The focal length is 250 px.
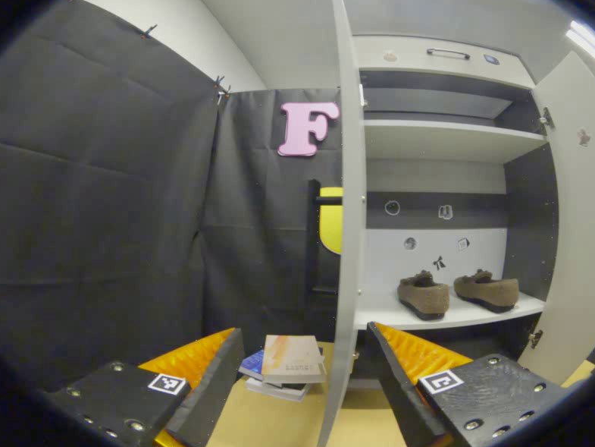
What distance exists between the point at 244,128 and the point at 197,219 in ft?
1.954

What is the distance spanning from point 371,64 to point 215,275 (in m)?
1.143

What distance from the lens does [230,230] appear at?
3.696 feet

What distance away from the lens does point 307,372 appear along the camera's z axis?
577 millimetres

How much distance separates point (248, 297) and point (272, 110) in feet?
3.628

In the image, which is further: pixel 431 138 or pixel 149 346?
pixel 149 346

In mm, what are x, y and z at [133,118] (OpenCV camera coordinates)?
(-651, -455, 704)

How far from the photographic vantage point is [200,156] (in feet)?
3.644

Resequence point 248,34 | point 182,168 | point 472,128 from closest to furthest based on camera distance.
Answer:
1. point 472,128
2. point 182,168
3. point 248,34

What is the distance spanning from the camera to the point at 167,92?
858 millimetres

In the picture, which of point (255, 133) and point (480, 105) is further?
point (255, 133)

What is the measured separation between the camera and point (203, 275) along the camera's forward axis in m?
1.112

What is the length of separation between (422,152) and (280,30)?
8.446 ft

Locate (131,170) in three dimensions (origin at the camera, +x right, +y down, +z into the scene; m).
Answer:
(-0.627, -0.215, 0.738)

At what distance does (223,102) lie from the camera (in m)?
1.199

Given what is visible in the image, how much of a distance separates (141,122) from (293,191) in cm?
77.7

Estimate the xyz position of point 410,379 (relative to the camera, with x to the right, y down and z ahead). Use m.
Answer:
(0.049, 0.079, 0.077)

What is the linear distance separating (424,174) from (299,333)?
0.960 metres

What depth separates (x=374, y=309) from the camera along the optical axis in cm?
55.7

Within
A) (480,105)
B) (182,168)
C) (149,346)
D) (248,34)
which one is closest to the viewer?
(480,105)

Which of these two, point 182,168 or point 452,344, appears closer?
point 452,344

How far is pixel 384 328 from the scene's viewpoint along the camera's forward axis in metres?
0.136

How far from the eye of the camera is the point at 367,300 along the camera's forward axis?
62.8cm
